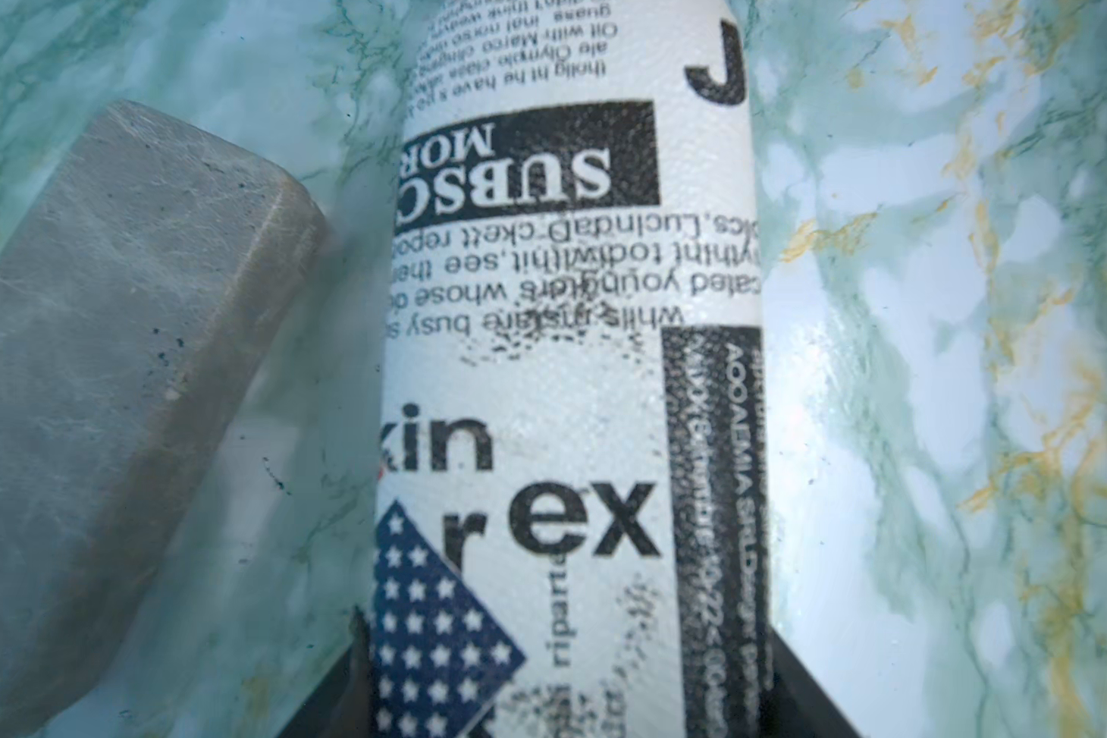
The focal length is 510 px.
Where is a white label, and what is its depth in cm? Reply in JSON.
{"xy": [569, 645], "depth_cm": 6.6}
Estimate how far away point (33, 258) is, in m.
0.147
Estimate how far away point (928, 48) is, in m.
0.212
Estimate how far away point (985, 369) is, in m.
0.186
